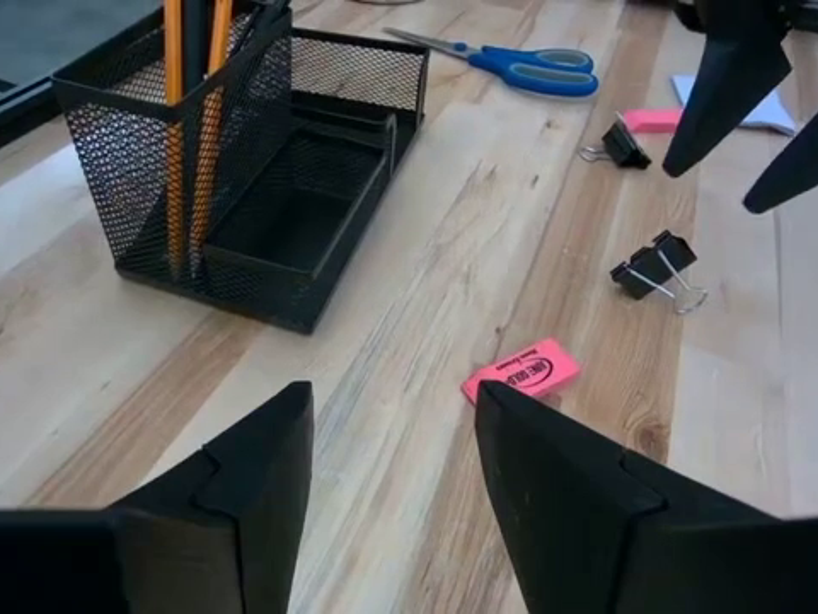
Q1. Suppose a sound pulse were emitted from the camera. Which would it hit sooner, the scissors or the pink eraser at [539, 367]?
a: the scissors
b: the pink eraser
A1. b

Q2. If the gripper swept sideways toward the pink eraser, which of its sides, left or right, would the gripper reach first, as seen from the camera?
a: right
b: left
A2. b

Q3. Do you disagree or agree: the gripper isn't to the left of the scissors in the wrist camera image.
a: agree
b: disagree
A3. b

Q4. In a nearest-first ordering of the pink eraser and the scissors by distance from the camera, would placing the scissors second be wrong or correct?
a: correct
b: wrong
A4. a

